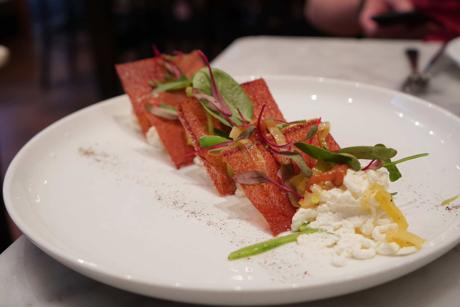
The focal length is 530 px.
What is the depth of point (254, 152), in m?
0.349
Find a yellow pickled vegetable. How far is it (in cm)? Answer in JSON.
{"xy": [390, 206], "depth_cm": 30.6}
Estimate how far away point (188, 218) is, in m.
0.341
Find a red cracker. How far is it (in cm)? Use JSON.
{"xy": [269, 191], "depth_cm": 34.0}
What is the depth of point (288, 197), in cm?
34.2
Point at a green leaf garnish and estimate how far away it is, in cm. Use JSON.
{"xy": [269, 244], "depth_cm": 30.9}
